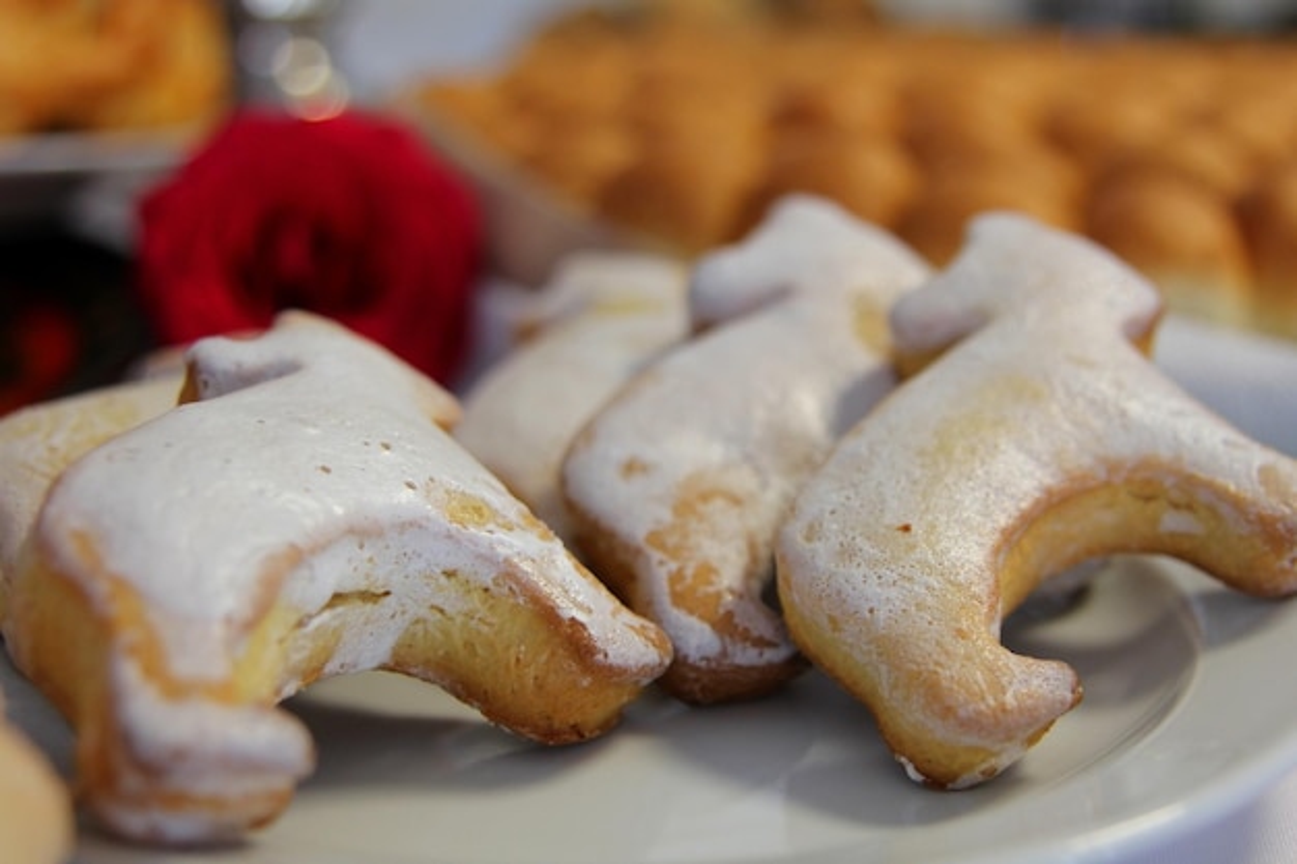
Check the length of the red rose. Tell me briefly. It's 2.7 inches long.
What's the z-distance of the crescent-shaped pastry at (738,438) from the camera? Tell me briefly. About 12.6 inches from the camera.
